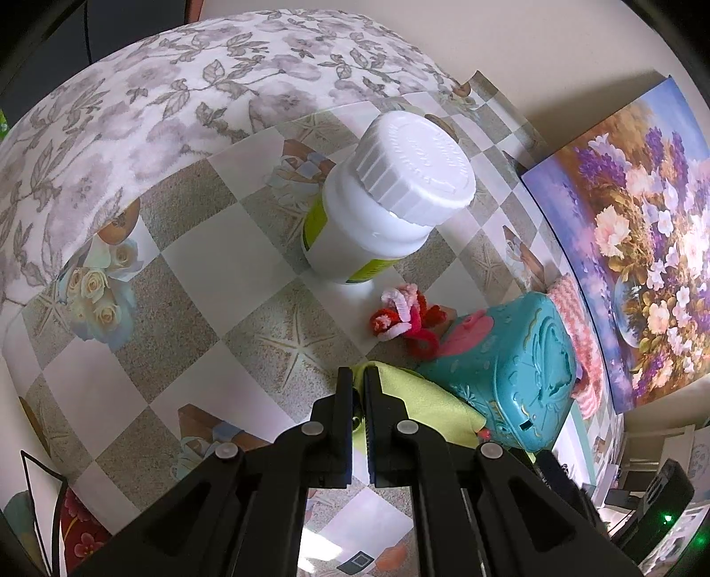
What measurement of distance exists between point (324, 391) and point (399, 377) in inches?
2.00

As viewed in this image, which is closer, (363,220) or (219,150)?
(363,220)

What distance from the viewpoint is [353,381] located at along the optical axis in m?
0.121

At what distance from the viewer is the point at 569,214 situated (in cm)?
30.1

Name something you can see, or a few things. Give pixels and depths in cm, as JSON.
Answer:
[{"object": "teal plastic box", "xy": [515, 368], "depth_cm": 11.0}, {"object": "lime-green cloth", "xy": [422, 399], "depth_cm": 13.3}, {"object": "white bottle", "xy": [382, 199], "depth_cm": 9.5}]

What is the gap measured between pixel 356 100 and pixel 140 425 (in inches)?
13.08

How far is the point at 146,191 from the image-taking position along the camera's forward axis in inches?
5.28

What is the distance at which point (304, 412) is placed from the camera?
151 millimetres

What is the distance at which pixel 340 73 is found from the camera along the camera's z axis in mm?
229

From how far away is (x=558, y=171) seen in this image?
0.279m

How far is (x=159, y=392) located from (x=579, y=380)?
385 millimetres

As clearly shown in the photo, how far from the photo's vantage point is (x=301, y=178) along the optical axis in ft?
0.595

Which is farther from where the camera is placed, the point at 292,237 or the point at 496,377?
the point at 292,237

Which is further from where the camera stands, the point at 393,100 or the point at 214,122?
the point at 393,100

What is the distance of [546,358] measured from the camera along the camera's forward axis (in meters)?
0.119

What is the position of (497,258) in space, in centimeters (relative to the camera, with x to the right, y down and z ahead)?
(14.9, -4.9, 25.2)

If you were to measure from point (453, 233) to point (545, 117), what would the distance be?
0.364 metres

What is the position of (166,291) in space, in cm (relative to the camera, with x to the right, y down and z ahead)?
(-11.0, -0.8, 13.2)
